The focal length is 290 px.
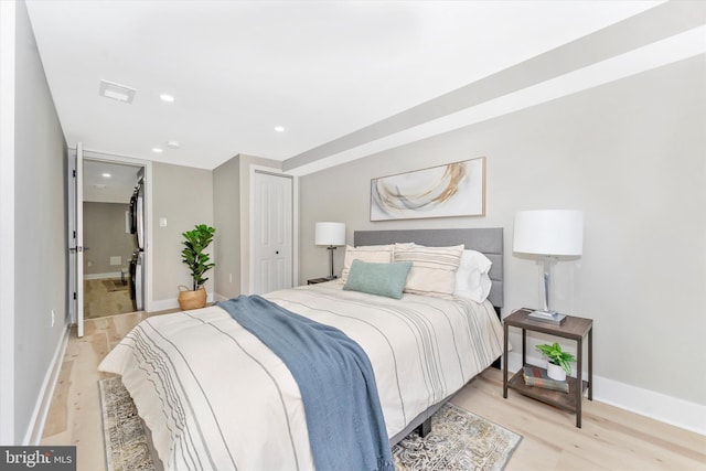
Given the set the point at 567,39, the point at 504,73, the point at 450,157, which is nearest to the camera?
the point at 567,39

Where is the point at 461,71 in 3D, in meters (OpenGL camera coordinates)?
(0.80, 1.22, -2.15)

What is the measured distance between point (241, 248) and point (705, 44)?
180 inches

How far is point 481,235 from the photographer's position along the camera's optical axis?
258 centimetres

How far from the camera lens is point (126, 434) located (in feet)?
5.54

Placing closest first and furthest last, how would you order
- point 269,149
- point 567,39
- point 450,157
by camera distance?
point 567,39, point 450,157, point 269,149

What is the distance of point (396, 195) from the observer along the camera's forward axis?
3.29 metres

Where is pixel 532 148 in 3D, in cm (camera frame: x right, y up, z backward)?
(144, 70, -234)

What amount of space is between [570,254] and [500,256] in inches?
25.9

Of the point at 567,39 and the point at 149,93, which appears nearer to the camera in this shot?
the point at 567,39

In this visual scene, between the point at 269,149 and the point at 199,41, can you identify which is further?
the point at 269,149

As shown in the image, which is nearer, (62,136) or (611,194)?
(611,194)

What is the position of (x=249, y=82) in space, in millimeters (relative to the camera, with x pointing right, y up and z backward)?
(-815, 1211, -2295)

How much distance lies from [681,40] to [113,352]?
3.81 meters

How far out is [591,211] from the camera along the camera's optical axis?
2072 mm

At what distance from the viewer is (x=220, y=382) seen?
3.51 ft

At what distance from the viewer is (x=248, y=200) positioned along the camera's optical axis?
4.19m

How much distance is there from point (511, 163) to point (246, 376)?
249 cm

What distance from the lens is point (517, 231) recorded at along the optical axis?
2021mm

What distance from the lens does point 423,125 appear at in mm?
2686

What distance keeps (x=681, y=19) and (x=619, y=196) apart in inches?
38.6

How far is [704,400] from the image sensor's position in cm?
168

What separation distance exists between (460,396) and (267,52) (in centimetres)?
276
